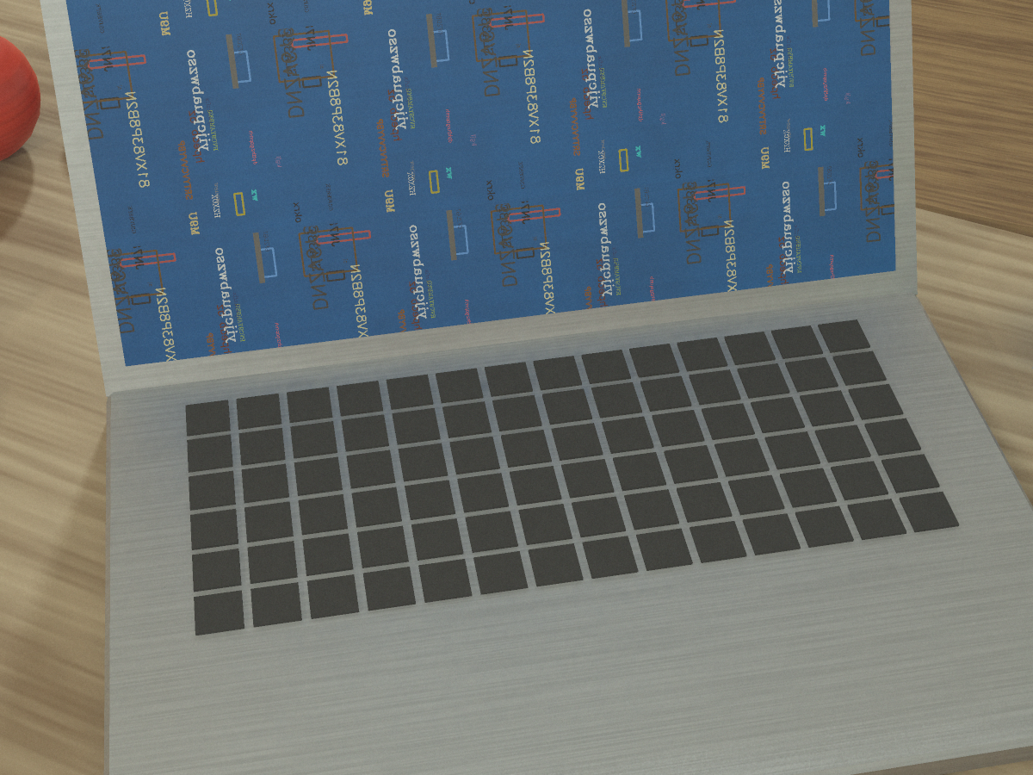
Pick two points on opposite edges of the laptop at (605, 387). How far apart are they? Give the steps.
Real span ≈ 32.7 cm
Endpoints: (104, 387), (967, 387)
Span in pixels = 967 − 104 = 863 px
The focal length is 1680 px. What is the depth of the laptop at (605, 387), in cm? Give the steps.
Distance from the camera = focal length × real span ÷ span in pixels = 1680 × 32.7 ÷ 863 = 63.7 cm
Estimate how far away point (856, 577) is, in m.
0.566
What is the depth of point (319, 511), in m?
0.590
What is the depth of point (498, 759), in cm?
51.4
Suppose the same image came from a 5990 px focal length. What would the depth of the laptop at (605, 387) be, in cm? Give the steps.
Distance from the camera = focal length × real span ÷ span in pixels = 5990 × 32.7 ÷ 863 = 227.0 cm
